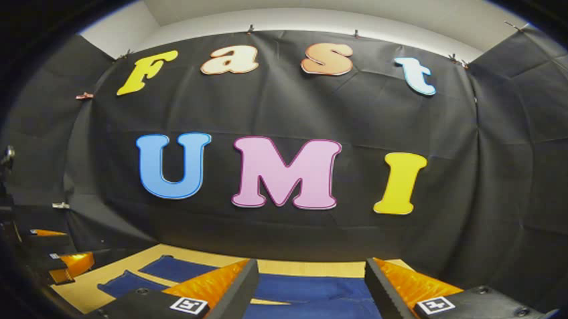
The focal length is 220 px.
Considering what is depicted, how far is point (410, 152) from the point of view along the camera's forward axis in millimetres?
676

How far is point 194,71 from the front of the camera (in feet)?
2.368

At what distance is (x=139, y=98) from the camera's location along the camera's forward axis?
657 millimetres

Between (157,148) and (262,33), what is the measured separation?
2.094 feet

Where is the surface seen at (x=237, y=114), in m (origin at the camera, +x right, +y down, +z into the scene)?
(-0.161, -0.178, 0.707)

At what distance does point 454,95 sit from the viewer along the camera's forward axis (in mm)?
672

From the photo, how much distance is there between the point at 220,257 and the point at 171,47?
0.992 meters

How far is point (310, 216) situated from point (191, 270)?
0.481 m

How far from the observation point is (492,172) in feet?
2.005

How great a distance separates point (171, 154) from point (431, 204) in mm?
1012

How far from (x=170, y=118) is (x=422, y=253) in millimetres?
1184

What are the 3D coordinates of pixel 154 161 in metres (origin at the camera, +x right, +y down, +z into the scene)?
(-0.481, -0.006, 0.688)

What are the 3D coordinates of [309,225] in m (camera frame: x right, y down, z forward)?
(0.086, 0.260, 0.702)

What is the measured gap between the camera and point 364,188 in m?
0.686

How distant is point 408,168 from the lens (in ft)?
2.209

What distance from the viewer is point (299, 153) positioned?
27.22 inches

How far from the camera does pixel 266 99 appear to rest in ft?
2.293

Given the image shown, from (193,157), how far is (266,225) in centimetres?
37.3
